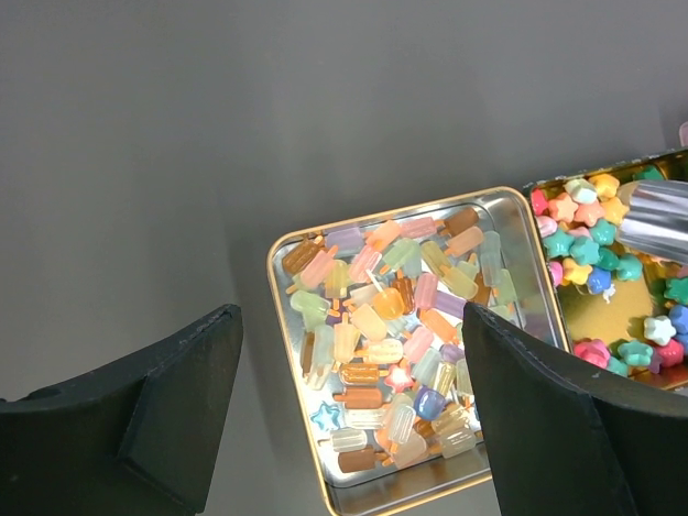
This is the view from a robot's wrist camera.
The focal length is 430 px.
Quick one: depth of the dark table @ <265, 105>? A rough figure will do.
33 cm.
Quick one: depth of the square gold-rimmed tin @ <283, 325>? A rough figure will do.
30 cm.
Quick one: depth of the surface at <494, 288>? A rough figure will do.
33 cm.
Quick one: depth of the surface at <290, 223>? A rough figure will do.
32 cm.
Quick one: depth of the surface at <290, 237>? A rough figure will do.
27 cm.
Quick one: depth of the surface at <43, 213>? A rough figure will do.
30 cm.
